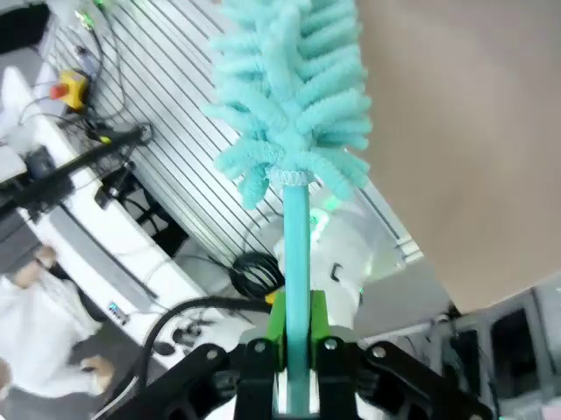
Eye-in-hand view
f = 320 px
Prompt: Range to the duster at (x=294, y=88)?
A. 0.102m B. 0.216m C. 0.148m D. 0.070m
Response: A.

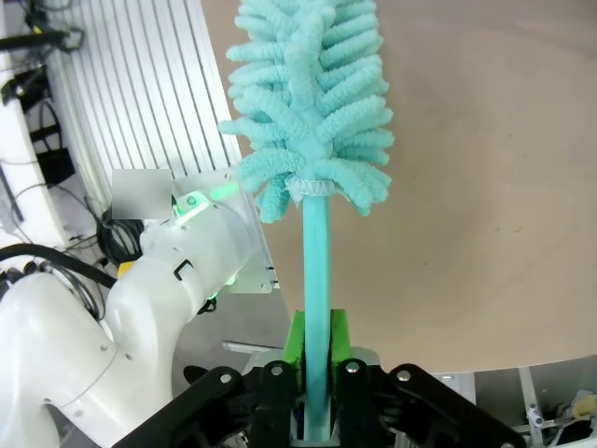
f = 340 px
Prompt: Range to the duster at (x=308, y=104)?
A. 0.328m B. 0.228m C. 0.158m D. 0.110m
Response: D.

